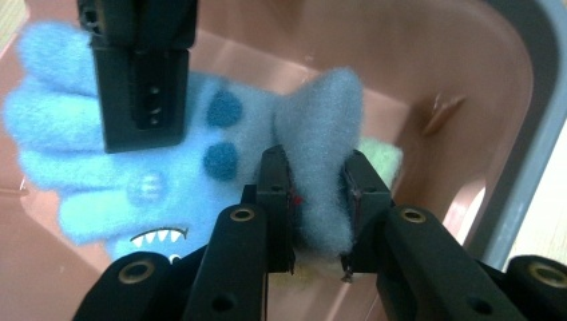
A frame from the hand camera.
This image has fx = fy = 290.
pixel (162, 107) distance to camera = 0.092 m.
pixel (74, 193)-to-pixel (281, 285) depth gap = 0.041 m.
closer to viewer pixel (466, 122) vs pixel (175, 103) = Pixel (175, 103).
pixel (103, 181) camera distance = 0.110 m.
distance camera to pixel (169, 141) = 0.104 m.
